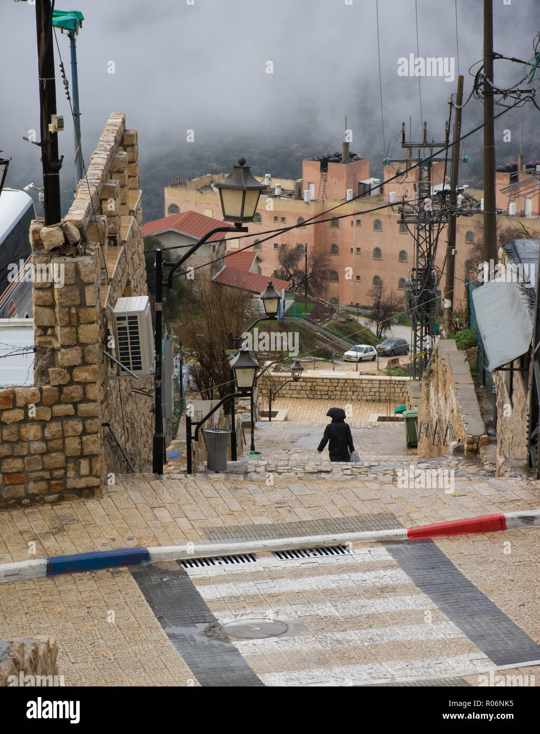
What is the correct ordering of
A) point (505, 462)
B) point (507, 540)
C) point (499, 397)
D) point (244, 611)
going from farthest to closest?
point (499, 397)
point (505, 462)
point (507, 540)
point (244, 611)

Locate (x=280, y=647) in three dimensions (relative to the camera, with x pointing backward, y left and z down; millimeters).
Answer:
(-5859, -78, 2071)

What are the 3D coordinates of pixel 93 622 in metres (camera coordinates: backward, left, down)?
(-6.19, 1.38, 1.99)

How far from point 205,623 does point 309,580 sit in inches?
43.0

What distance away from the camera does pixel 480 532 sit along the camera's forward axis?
7863 millimetres

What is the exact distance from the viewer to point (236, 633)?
20.0 ft

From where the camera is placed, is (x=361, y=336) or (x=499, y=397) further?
(x=361, y=336)

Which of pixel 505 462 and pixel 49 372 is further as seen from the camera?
pixel 505 462

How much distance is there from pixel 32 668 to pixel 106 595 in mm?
2605

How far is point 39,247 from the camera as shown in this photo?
7.82 m

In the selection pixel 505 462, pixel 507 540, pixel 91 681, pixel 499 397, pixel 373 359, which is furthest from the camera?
pixel 373 359

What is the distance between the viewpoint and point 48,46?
25.1 ft

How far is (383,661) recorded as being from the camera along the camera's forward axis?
5656 millimetres

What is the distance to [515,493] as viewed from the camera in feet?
28.1

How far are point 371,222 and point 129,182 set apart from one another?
67.0 metres

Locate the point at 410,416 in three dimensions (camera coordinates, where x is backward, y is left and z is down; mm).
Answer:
(-20109, -3556, 1250)

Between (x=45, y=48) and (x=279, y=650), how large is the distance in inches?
234

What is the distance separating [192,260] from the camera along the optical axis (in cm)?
6544

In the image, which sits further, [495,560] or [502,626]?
[495,560]

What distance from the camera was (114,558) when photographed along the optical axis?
709 cm

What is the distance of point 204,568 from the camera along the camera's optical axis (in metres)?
7.16

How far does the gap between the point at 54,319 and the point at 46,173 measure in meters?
1.44
